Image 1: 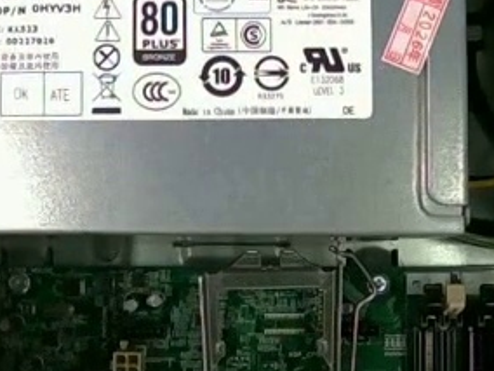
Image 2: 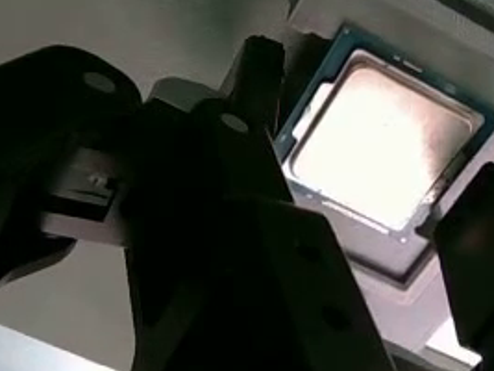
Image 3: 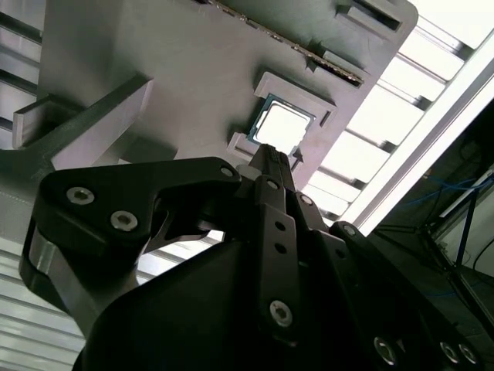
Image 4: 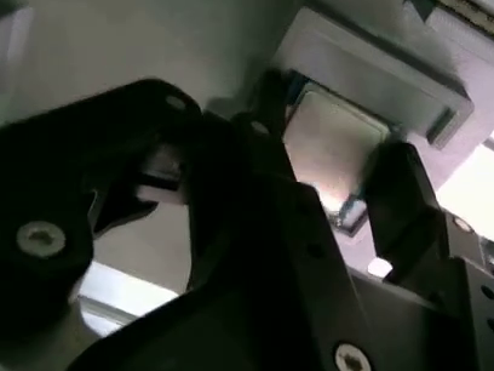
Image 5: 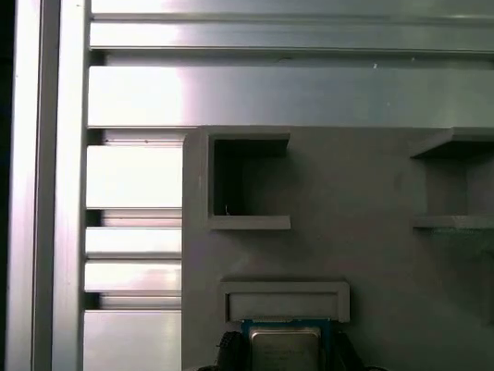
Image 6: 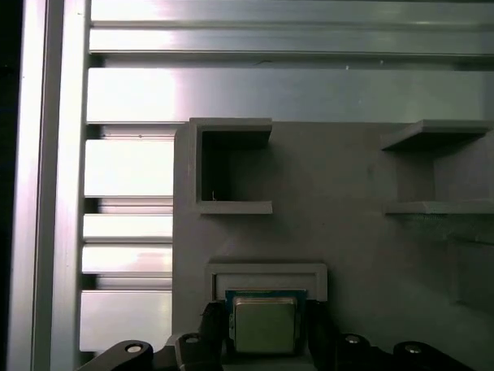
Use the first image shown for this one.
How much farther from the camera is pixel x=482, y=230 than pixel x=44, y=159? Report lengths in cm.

13.9 cm

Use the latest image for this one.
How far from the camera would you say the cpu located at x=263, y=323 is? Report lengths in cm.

14.4 cm

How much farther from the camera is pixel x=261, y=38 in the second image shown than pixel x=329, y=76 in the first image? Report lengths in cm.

2.5 cm

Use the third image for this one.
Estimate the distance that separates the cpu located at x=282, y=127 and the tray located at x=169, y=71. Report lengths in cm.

8.9 cm

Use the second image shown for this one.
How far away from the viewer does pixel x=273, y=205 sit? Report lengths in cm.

9.4 cm

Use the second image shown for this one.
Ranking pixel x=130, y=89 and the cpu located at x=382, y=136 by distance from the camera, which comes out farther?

The cpu located at x=382, y=136

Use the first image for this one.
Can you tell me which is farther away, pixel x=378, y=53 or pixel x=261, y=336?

Pixel x=261, y=336

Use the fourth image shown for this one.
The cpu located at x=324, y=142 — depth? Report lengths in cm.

14.2 cm

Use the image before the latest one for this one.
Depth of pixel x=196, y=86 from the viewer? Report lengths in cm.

18.5 cm

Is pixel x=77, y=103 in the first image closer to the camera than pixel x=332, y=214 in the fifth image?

Yes

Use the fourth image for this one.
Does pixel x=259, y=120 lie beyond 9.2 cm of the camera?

Yes

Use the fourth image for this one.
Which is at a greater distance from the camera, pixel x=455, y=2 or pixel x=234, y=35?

Pixel x=234, y=35

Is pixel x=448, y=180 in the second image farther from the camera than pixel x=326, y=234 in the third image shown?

Yes

